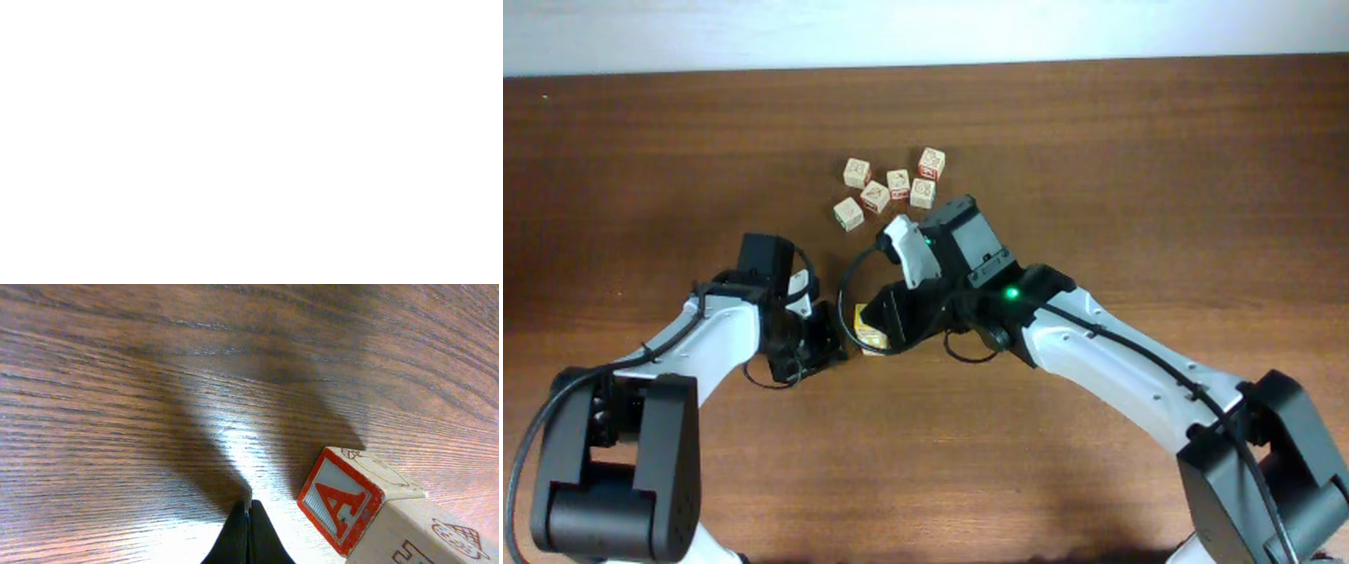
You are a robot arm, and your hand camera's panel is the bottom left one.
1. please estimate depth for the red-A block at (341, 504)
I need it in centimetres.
Estimated at 9.1 centimetres.
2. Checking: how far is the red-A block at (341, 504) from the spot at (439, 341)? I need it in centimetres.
It's about 7.9 centimetres.
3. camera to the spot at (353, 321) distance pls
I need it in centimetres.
I'd say 7.9 centimetres.
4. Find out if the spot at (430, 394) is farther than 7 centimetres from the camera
yes
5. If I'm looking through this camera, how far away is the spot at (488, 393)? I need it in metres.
The depth is 0.147 metres.
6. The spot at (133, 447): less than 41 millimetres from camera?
no
